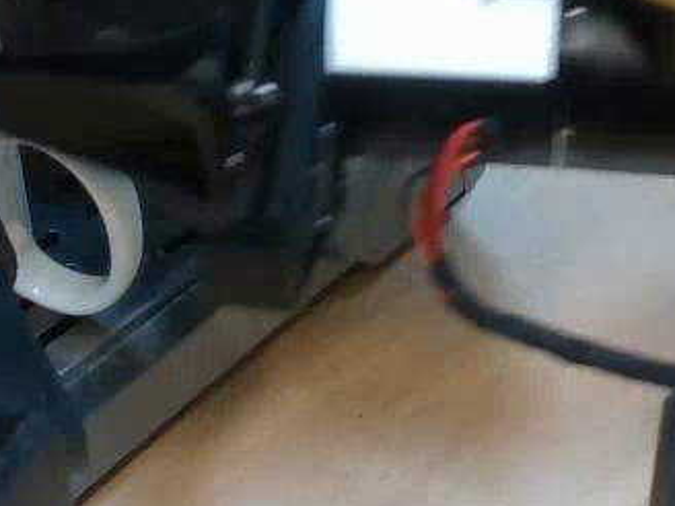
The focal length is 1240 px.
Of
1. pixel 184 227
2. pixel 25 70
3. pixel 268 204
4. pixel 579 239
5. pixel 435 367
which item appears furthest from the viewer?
pixel 579 239

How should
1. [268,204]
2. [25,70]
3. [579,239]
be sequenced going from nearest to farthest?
[268,204]
[25,70]
[579,239]

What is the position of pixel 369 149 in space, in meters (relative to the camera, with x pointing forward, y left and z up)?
(0.298, -0.008, 0.025)

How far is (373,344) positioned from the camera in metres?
0.461

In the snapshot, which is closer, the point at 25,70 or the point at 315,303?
the point at 25,70

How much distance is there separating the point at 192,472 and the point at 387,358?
8.4 centimetres

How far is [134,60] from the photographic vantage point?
0.938 ft

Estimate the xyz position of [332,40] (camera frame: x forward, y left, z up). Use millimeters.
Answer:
(284, 1, 49)

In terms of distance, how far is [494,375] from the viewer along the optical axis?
45.6 centimetres

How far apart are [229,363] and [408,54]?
174mm

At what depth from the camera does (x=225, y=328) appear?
414 millimetres

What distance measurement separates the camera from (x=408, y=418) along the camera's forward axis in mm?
441

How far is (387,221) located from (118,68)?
0.633ft

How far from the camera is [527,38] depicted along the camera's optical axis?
0.275 metres

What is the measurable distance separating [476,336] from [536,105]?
7.79 inches

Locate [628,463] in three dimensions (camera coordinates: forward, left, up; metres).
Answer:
(0.434, -0.100, -0.073)

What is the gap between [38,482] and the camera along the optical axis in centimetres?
10.7

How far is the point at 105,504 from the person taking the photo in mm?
411

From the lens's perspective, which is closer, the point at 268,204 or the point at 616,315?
the point at 268,204

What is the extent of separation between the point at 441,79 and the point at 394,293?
205 millimetres

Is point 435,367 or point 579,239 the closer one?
point 435,367

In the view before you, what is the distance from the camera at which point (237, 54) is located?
28.3 centimetres

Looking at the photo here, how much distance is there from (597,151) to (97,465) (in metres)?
0.190
